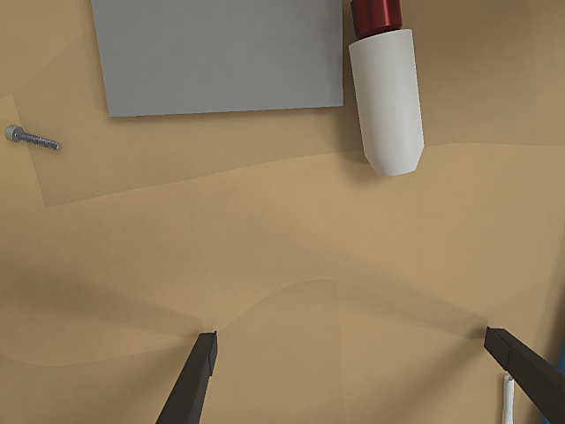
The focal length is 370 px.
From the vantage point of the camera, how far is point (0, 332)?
0.488 feet

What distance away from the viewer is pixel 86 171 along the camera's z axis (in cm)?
13.3

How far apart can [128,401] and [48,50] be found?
0.139m

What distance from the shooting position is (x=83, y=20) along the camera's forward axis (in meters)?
0.121

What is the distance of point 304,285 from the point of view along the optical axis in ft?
0.472

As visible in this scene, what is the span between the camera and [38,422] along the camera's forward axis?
0.160 metres

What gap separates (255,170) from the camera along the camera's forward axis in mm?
133

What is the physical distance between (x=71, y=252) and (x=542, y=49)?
0.596ft

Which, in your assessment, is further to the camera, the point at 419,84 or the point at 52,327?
the point at 52,327

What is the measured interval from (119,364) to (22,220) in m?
0.068

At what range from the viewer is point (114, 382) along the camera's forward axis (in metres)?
0.155

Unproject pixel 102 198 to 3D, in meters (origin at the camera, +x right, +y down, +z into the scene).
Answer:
(-0.066, -0.005, 0.135)

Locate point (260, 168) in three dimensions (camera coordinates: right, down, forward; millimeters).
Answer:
(-8, -16, 133)

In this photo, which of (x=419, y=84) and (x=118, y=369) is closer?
(x=419, y=84)

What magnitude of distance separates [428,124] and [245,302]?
0.310 ft

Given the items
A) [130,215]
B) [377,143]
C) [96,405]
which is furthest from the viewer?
[96,405]

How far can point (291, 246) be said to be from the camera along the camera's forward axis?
14.0cm
